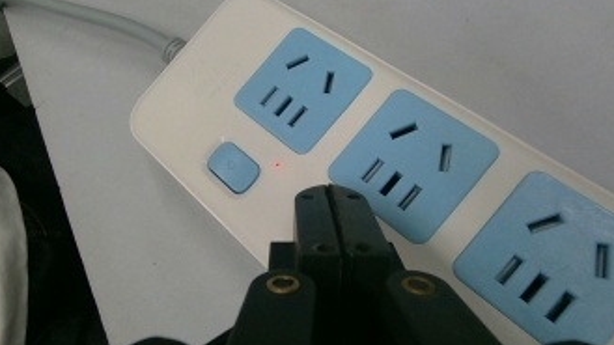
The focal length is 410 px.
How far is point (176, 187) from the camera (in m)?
0.17
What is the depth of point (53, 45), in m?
0.22
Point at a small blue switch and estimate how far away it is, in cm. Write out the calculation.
Position in the image: (232, 166)
Edge pixels: (222, 180), (245, 153)
Size in the image = √((245 − 222)² + (180 − 153)²) = 35 px
True size ≈ 1.1 cm
Depth = focal length × true size / size in the image = 410 × 1.1 / 35 = 12.9 cm
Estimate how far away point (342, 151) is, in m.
0.12
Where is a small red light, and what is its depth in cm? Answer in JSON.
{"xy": [279, 163], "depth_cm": 12.3}
